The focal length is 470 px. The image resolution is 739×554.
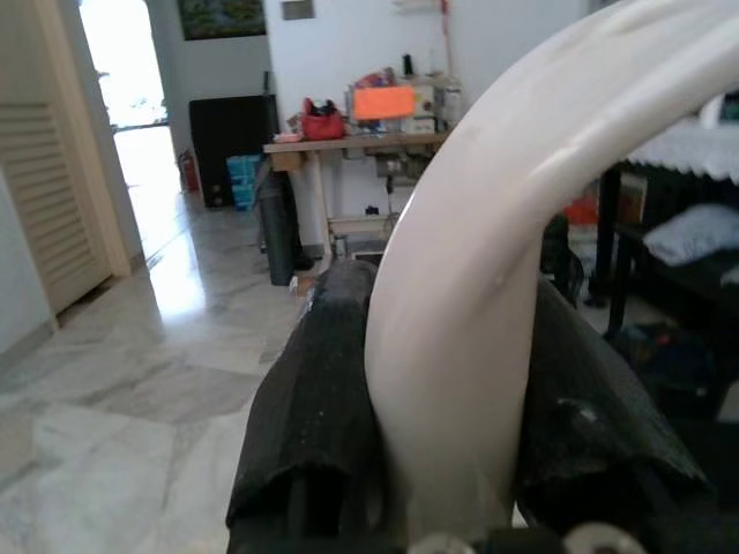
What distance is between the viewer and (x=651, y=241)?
1.149 m

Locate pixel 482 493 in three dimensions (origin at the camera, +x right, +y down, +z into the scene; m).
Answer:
(0.015, 0.030, 0.062)

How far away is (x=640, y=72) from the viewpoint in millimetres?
58

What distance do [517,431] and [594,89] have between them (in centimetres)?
4.6

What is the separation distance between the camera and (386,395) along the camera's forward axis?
0.193 feet

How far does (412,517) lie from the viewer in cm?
6.4

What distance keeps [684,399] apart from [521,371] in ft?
3.535

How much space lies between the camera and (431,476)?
0.198 ft

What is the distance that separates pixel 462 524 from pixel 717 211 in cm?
134.0

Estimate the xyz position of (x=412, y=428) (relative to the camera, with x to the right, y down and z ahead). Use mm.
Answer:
(5, 20, 58)

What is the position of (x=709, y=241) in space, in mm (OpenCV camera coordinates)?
(776, -62, 1065)

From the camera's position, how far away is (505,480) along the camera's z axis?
6.3cm

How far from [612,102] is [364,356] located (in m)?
0.045

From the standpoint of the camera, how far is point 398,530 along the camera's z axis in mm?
65

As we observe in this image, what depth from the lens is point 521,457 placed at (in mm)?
61

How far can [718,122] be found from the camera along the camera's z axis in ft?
3.963
